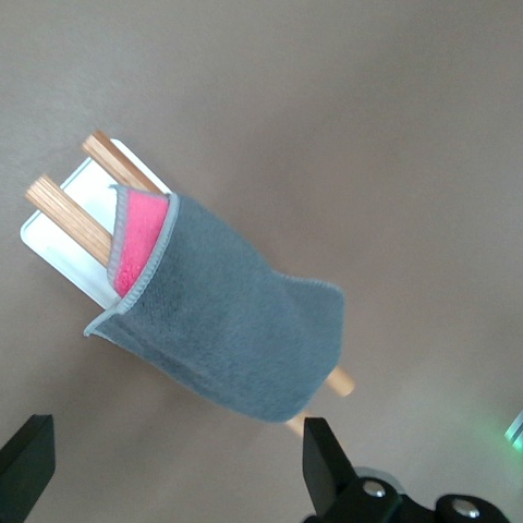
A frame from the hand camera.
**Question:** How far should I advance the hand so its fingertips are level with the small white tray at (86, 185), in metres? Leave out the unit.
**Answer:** 0.18

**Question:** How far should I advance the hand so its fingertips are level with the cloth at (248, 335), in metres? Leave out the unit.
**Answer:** 0.08

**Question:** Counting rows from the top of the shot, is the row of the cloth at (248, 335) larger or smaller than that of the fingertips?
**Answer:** smaller

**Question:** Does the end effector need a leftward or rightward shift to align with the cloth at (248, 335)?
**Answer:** right

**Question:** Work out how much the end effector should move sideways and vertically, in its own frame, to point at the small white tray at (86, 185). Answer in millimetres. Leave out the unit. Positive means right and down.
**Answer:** -84, -110

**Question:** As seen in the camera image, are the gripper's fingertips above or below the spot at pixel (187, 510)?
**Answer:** above

